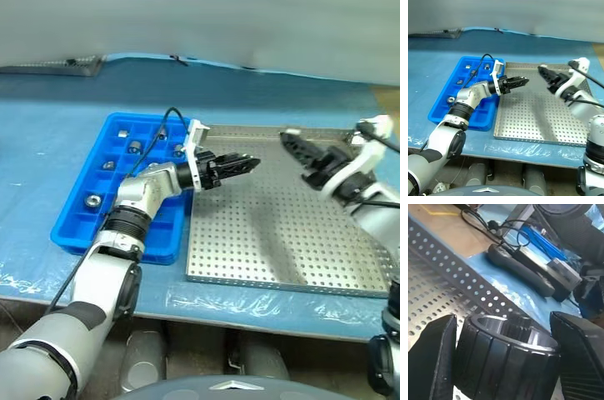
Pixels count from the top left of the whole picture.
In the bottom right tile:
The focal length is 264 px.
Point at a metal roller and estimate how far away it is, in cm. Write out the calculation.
Location: (508, 363)
Edges: (457, 347), (557, 377)
Span in pixels = √((557 - 457)² + (377 - 347)²) = 104 px
Real span ≈ 3.4 cm
Distance = focal length × real span / span in pixels = 264 × 3.4 / 104 = 8.6 cm
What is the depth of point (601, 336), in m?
0.075
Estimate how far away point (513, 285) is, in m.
0.593
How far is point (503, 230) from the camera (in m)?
0.911
